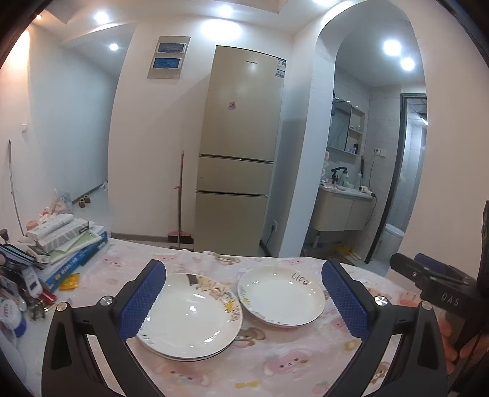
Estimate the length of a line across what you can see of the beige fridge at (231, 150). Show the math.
True span ≈ 51.3 cm
Opposite edges: (200, 147), (274, 156)
Span in pixels = sqrt((274 - 200)^2 + (156 - 147)^2) = 75 px
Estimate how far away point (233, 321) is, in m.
0.291
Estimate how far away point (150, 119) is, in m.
1.410
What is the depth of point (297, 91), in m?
1.427
